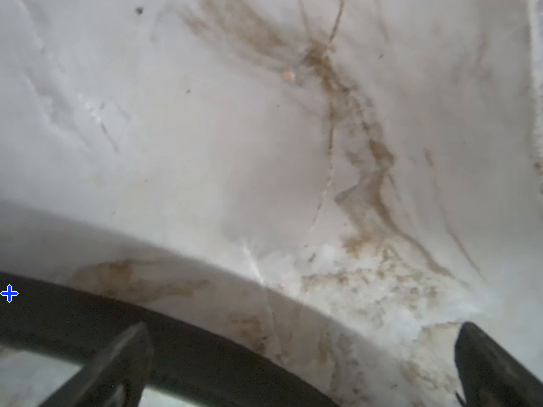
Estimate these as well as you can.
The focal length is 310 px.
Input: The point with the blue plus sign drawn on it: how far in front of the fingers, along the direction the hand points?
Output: 1.1 inches forward.
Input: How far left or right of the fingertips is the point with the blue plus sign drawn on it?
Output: Just about 4.8 inches to the left.
